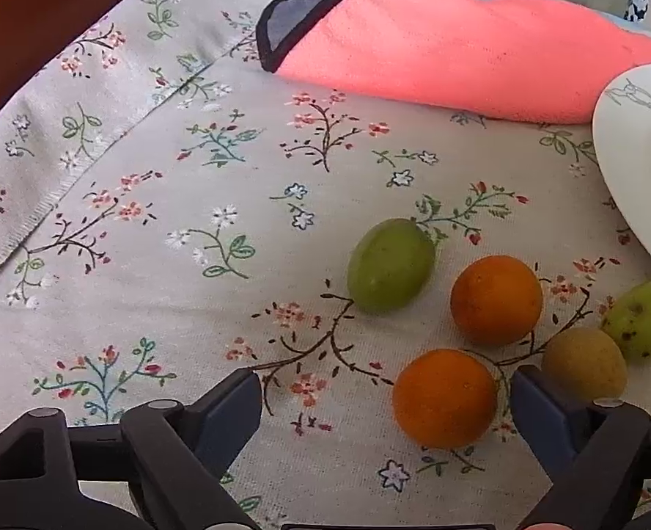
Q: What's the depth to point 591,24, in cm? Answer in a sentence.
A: The depth of point 591,24 is 27.7 centimetres.
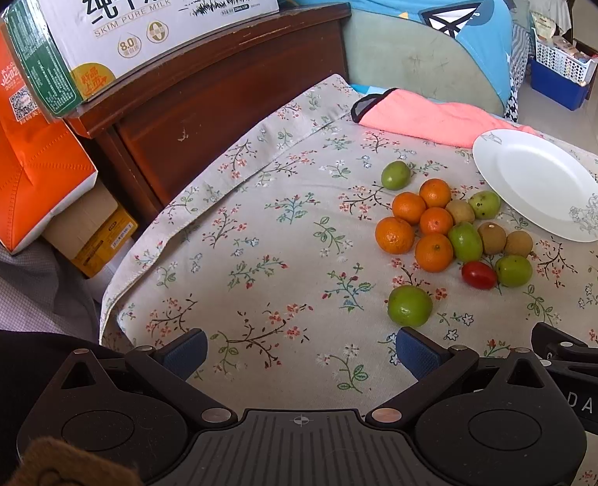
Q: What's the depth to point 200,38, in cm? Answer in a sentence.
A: The depth of point 200,38 is 29.4 centimetres.
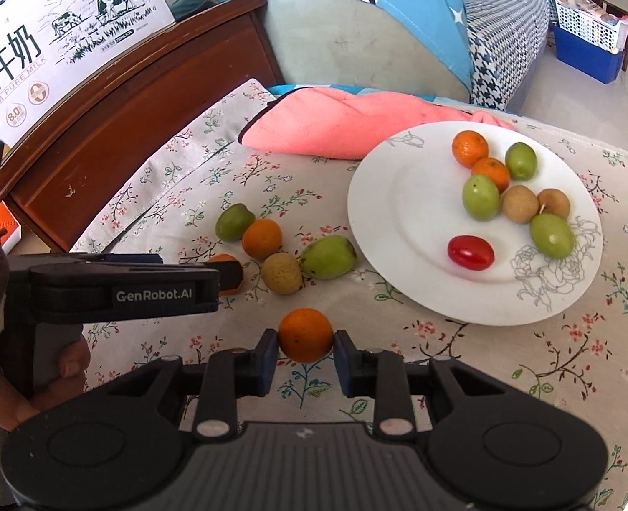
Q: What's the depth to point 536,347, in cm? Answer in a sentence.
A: The depth of point 536,347 is 14.5 centimetres.
